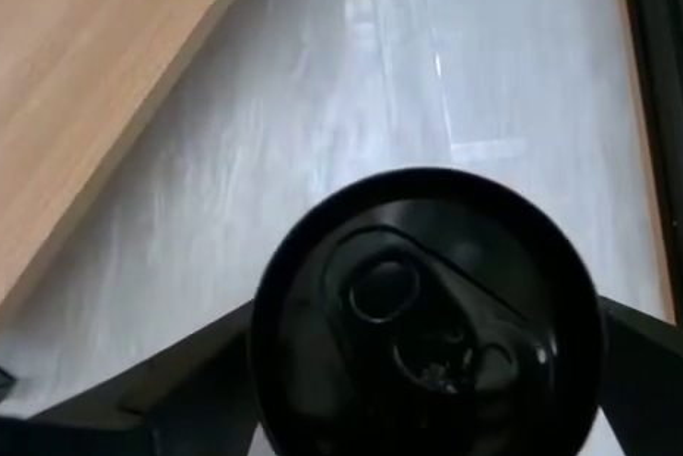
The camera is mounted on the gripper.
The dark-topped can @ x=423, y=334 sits 0.8 in from the gripper's fingertips.
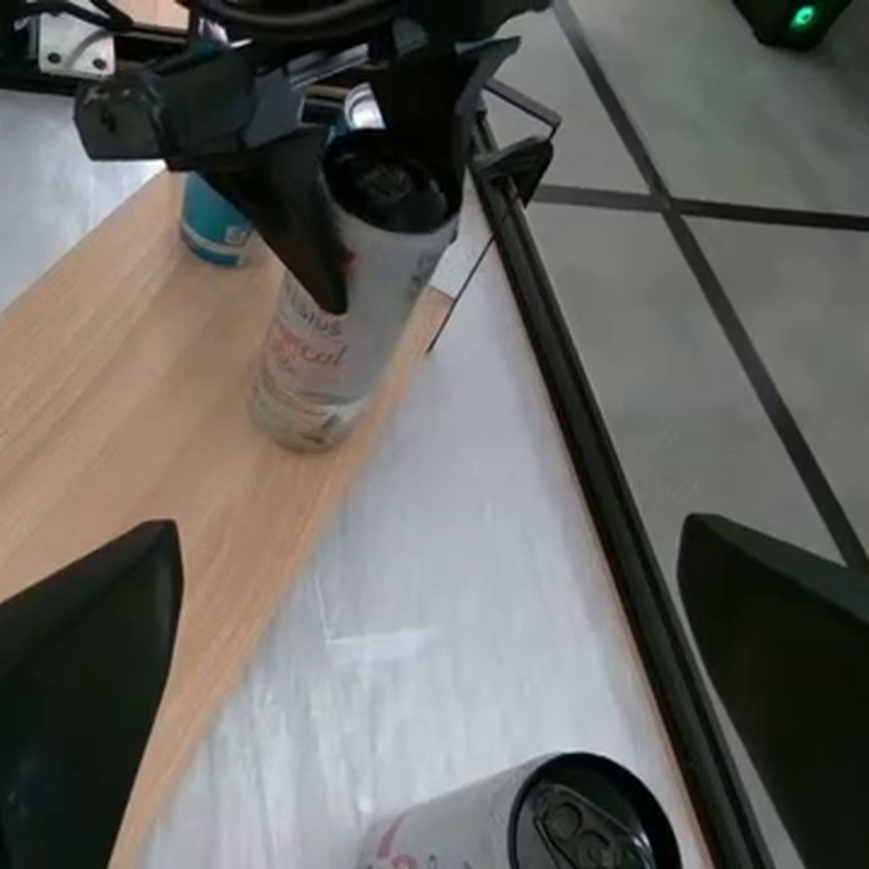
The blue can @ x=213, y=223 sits 13.4 in from the gripper's fingertips.
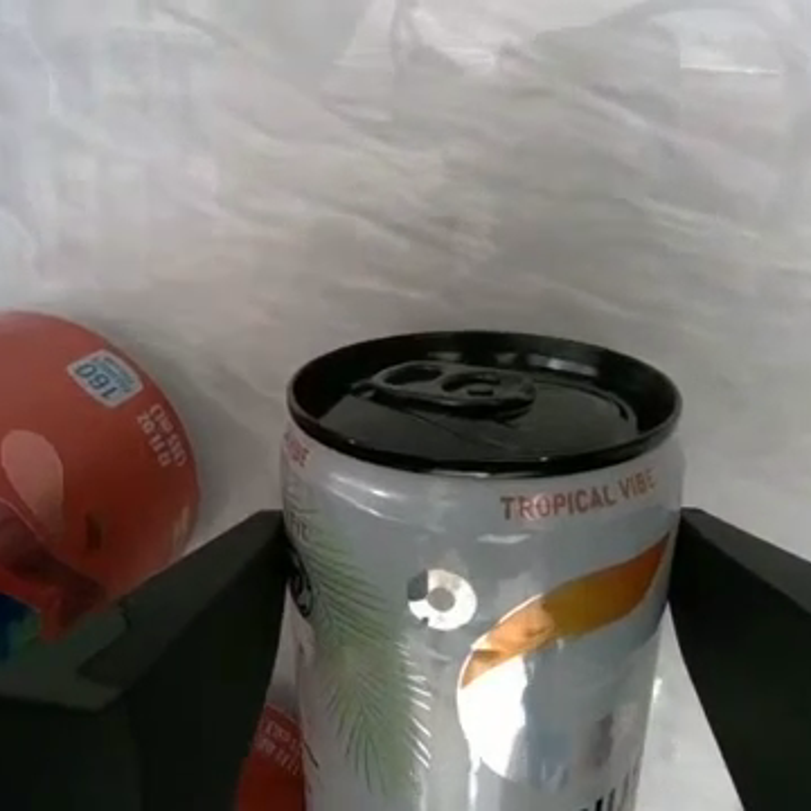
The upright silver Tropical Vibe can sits 1.0 in from the gripper's fingertips.
